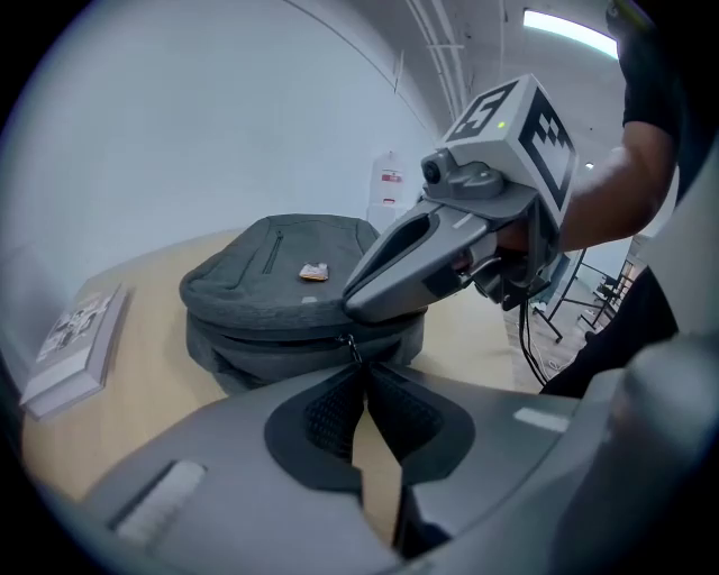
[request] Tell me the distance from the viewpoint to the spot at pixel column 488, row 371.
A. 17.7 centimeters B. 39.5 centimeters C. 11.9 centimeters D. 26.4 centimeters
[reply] A
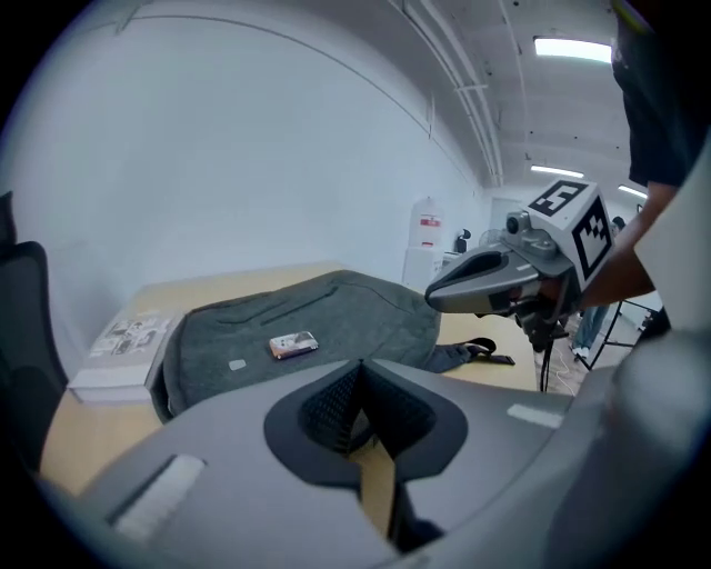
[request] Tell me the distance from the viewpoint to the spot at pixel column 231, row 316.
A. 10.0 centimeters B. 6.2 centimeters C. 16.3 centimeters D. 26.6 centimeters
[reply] D
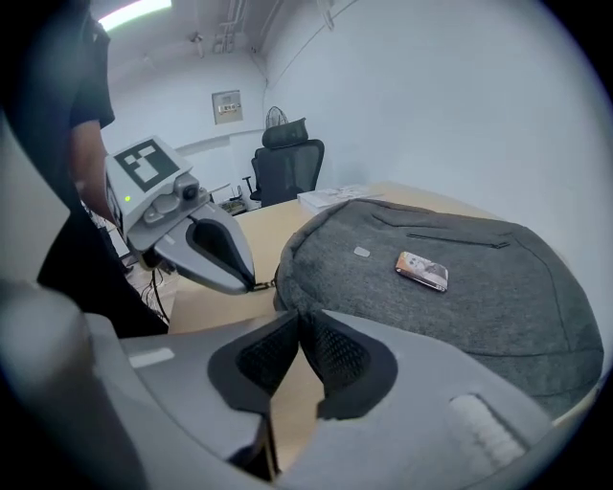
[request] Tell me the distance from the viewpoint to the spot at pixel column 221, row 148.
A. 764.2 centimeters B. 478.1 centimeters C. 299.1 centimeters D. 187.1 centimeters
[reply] D
